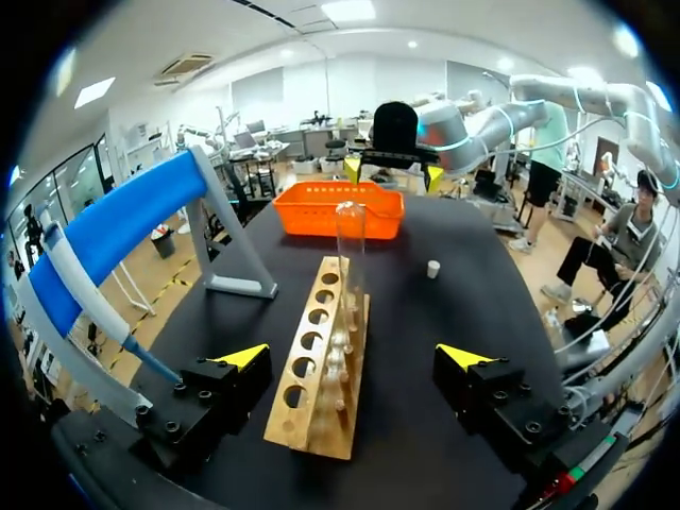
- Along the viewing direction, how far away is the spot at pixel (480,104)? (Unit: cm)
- roughly 107.0 centimetres
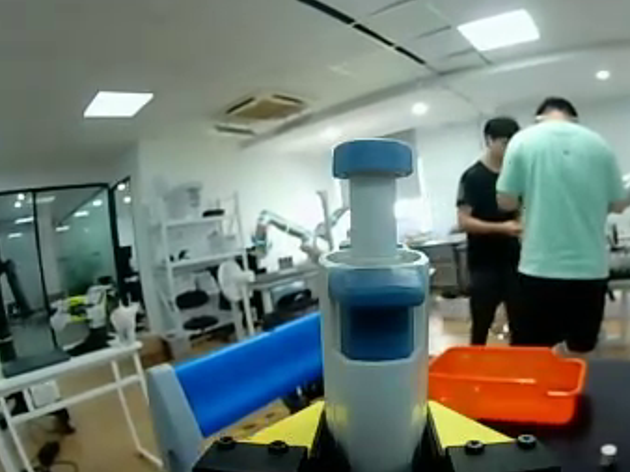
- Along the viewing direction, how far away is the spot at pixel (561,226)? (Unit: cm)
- roughly 125.9 centimetres
